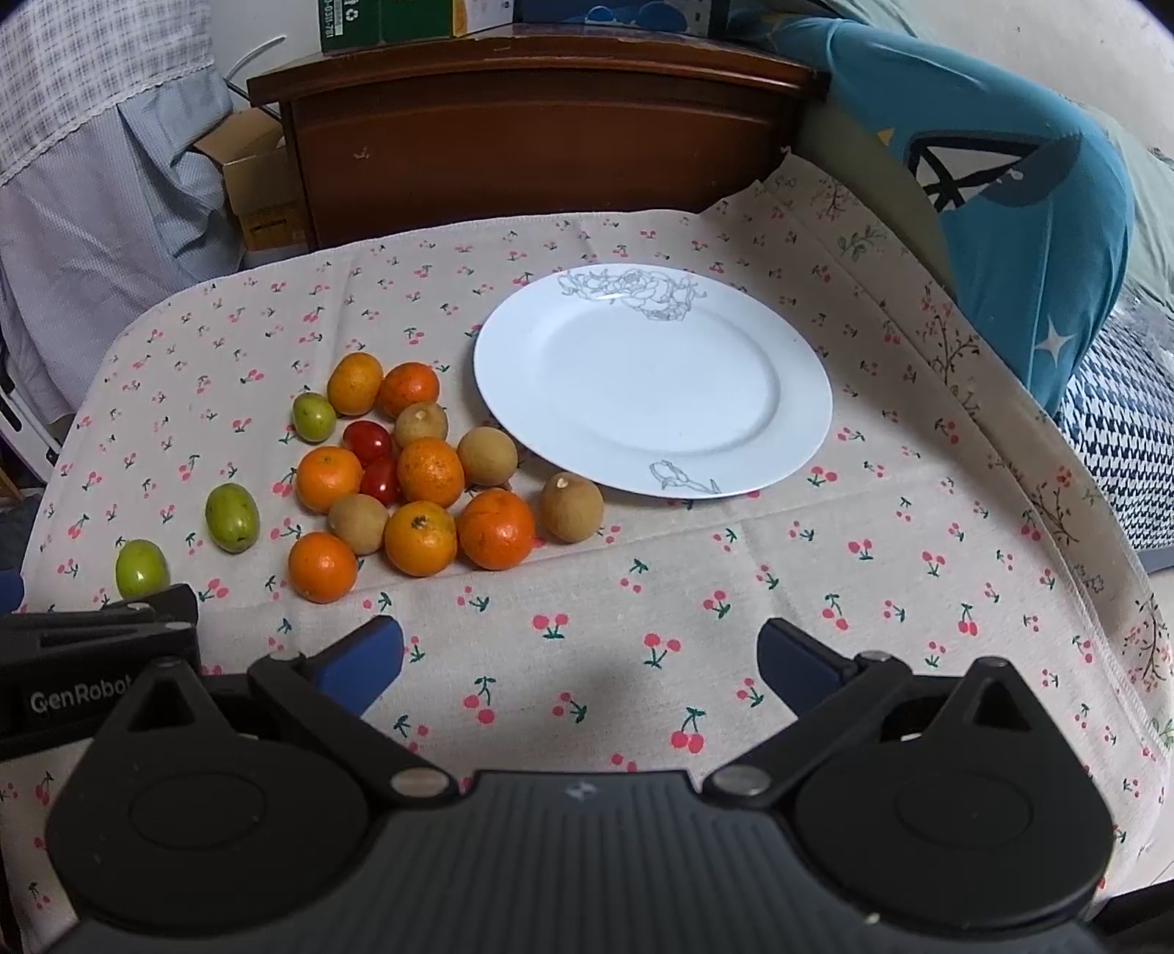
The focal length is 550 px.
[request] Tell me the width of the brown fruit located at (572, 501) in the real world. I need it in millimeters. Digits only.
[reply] 28
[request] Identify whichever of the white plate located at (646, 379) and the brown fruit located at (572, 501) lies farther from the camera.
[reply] white plate
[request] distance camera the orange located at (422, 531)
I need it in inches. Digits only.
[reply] 8.4
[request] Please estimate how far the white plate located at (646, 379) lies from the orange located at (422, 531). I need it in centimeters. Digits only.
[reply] 16.0
